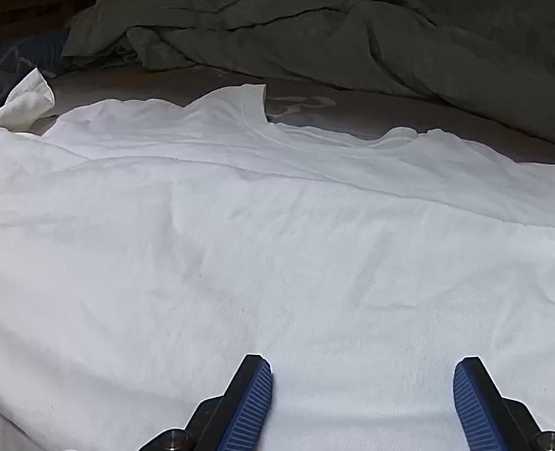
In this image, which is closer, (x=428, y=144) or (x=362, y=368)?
(x=362, y=368)

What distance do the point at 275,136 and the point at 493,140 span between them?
251mm

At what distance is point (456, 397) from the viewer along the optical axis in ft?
0.310

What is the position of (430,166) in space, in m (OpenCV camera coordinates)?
(0.110, -0.045, 0.268)

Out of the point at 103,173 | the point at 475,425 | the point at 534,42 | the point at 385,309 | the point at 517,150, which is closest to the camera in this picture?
the point at 475,425

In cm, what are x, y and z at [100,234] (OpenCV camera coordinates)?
(-8.1, 0.2, 16.4)

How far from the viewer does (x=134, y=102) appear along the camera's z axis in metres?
0.369

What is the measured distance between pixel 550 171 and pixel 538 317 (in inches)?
8.01

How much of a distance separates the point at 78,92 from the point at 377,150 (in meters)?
0.452

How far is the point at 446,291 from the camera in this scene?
0.135m

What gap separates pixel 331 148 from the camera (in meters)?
0.285

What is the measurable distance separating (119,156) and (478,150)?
0.275 metres

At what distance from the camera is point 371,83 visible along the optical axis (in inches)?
21.20

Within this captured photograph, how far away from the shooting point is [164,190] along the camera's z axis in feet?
0.621

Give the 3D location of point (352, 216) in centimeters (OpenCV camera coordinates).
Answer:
(3.4, -0.4, 17.3)

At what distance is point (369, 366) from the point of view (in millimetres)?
109

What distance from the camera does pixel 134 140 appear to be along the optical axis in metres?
0.277

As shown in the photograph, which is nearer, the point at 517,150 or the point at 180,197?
the point at 180,197

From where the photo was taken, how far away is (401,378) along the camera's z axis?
0.104 m

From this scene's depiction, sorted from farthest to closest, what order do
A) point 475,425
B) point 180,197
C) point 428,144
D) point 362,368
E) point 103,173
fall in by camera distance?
point 428,144 > point 103,173 > point 180,197 > point 362,368 > point 475,425

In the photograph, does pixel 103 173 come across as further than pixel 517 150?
No

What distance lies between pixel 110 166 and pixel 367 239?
154 mm

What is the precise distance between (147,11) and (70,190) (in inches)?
25.51
